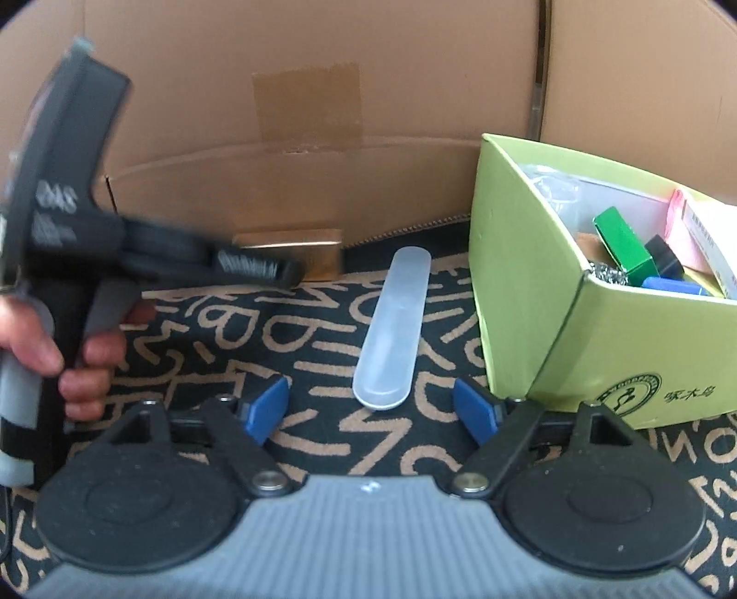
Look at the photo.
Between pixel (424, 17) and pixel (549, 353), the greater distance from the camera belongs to pixel (424, 17).
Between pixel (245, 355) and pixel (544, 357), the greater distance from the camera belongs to pixel (245, 355).
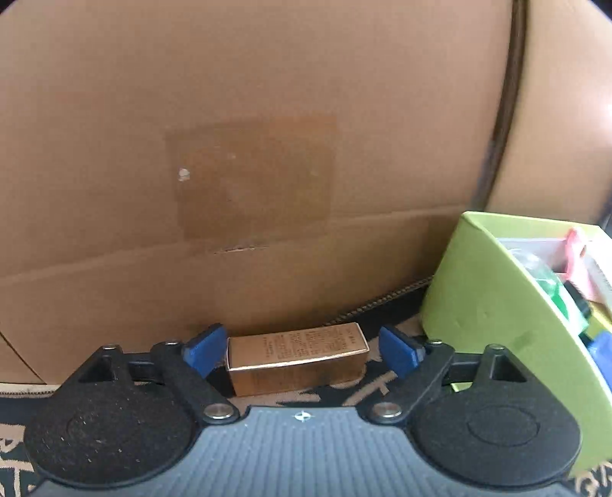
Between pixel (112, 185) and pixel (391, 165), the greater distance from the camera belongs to pixel (391, 165).
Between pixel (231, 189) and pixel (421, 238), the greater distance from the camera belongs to pixel (421, 238).
